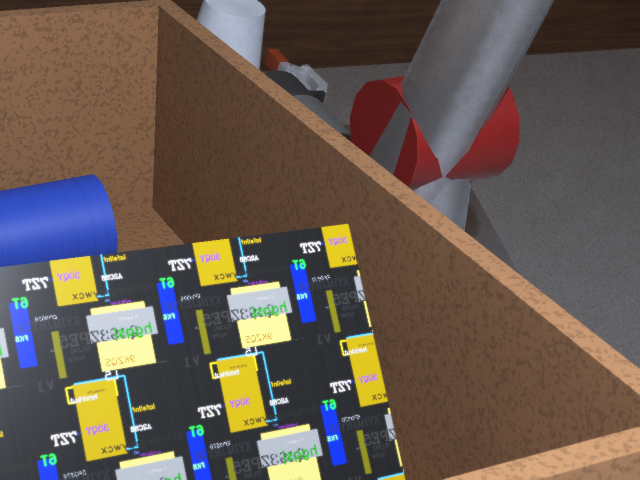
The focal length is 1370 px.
Q: distance between the spot at <198, 192> and the spot at <403, 438> in mm?
298 mm
What's the depth to the spot at <532, 137> in mm?
3664 mm
which is deeper the spot at <393, 464> or the spot at <403, 438>
the spot at <403, 438>
What's the camera's distance to the spot at <90, 57> in mm?
1010 mm
